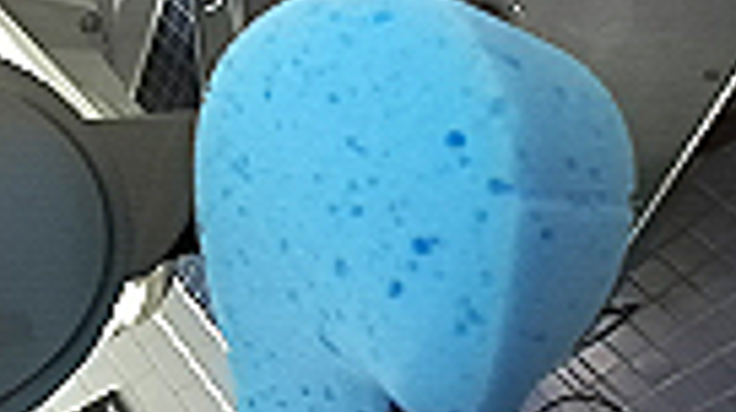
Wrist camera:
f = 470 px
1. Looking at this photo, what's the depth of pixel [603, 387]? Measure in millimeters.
Approximately 790 millimeters.
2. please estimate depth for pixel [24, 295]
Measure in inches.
Approximately 6.0 inches.
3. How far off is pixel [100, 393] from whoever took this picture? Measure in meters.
Approximately 1.127 meters.
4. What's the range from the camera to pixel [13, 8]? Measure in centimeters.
Approximately 89.0 centimeters.
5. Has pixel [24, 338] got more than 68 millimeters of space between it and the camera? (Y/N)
Y.
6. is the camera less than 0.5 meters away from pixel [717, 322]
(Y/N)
N.
